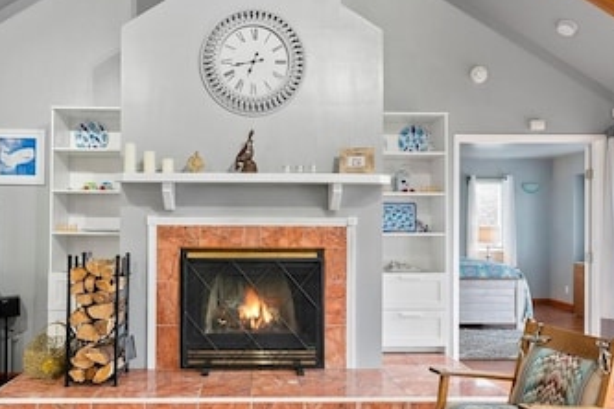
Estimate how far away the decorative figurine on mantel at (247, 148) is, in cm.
383.4
